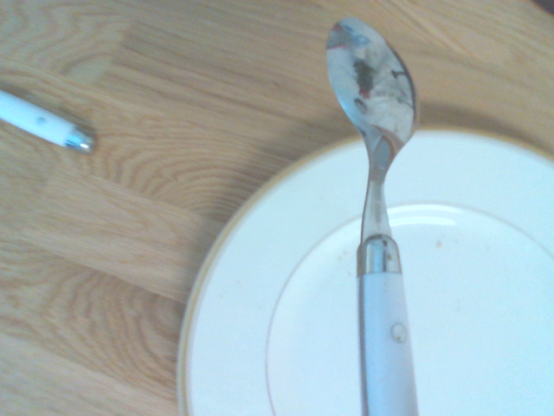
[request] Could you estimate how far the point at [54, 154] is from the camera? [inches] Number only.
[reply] 12.8
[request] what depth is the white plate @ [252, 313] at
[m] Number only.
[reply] 0.280
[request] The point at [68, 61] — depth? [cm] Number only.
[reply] 33.6
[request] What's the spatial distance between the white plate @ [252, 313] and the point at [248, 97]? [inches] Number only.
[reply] 5.3
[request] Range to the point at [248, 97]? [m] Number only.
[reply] 0.328
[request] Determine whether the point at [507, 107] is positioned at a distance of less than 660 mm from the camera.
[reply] Yes
